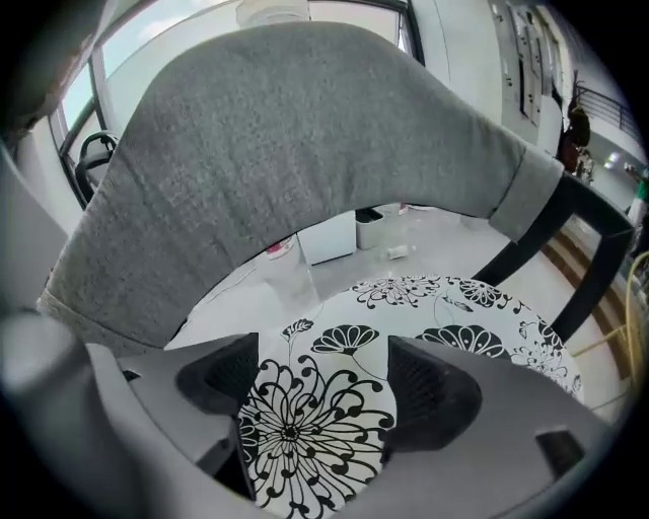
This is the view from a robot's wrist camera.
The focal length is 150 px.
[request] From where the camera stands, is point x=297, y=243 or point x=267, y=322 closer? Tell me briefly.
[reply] Between point x=297, y=243 and point x=267, y=322, the one closer to the camera is point x=267, y=322.
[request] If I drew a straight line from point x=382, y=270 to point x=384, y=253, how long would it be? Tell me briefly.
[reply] The distance from point x=382, y=270 to point x=384, y=253 is 0.119 metres.
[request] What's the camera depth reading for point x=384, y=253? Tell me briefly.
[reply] The distance from the camera to point x=384, y=253 is 0.839 metres.
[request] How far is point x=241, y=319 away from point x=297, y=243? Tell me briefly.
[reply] The vector from point x=241, y=319 to point x=297, y=243 has a length of 0.557 metres.
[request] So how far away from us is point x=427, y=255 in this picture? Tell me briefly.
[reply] The z-distance from the camera to point x=427, y=255 is 0.781 metres.
